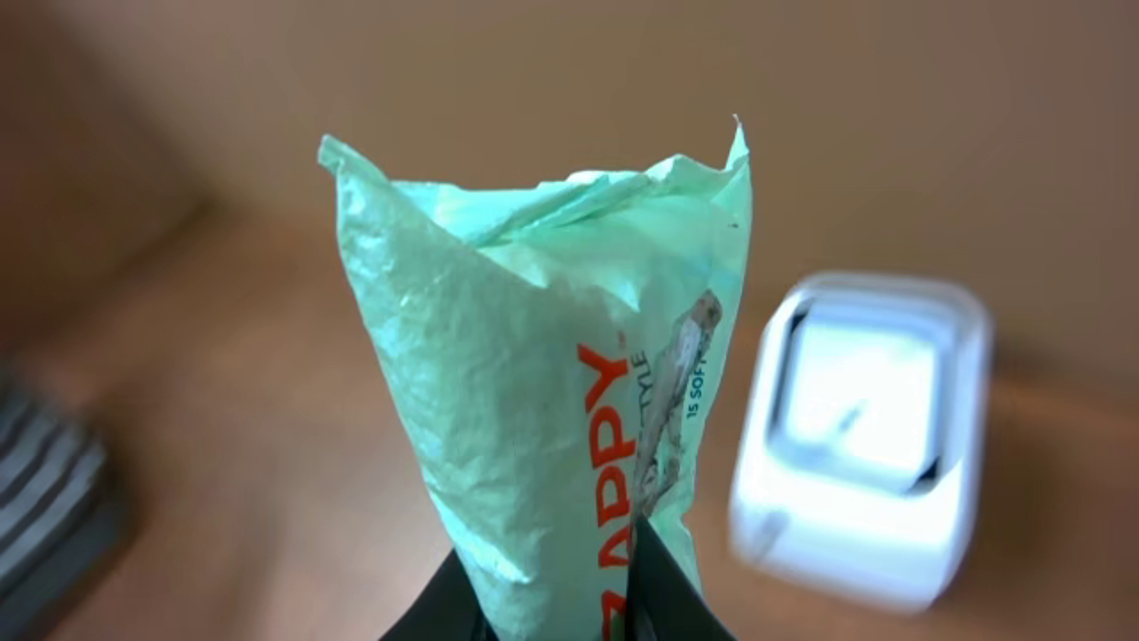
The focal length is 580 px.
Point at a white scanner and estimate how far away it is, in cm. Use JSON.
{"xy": [851, 515], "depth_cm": 24.6}
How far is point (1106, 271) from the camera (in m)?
0.261
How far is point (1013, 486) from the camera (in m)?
0.288
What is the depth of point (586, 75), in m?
0.332
